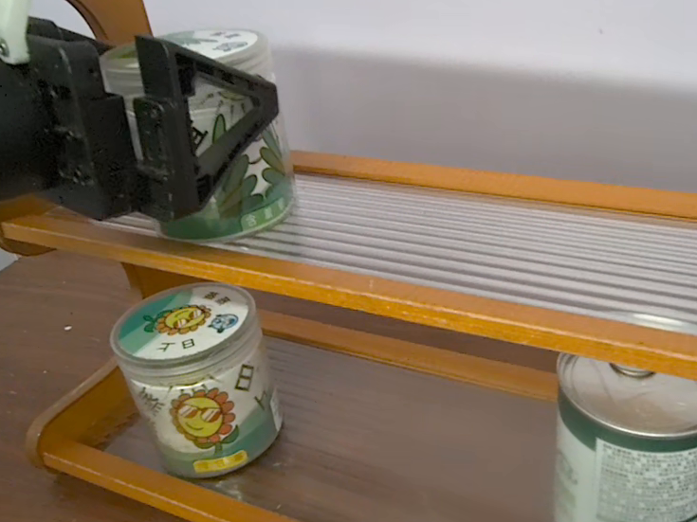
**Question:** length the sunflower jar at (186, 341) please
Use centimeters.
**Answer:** Approximately 11.4cm.

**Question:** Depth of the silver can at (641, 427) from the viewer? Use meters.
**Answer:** Approximately 0.251m.

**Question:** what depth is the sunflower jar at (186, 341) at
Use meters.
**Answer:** Approximately 0.367m.

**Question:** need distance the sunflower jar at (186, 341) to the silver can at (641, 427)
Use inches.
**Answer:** Approximately 10.0in.

